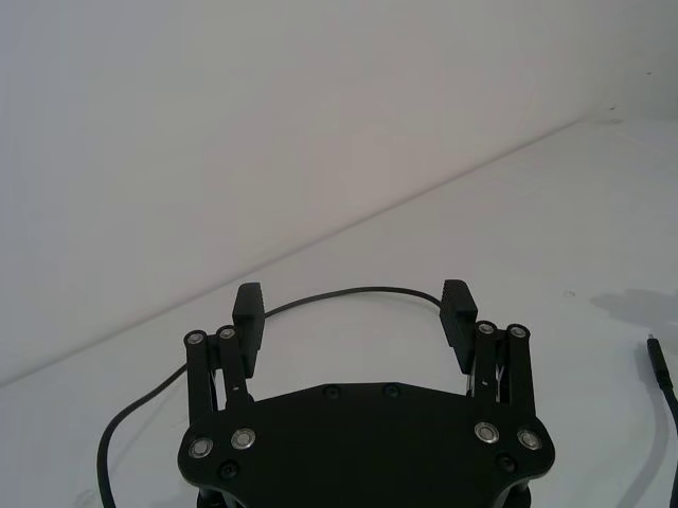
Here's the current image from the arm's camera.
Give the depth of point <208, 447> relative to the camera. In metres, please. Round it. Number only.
0.10
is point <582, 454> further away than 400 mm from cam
No
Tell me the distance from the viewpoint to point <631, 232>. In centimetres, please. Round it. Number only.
42
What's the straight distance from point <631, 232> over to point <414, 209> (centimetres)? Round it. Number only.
24
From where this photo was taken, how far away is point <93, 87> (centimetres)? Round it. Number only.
34
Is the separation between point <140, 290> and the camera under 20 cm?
No
